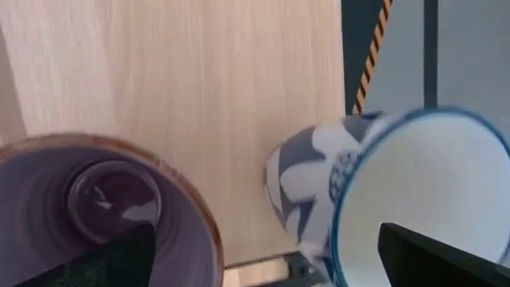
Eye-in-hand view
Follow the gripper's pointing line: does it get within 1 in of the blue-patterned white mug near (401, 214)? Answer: no
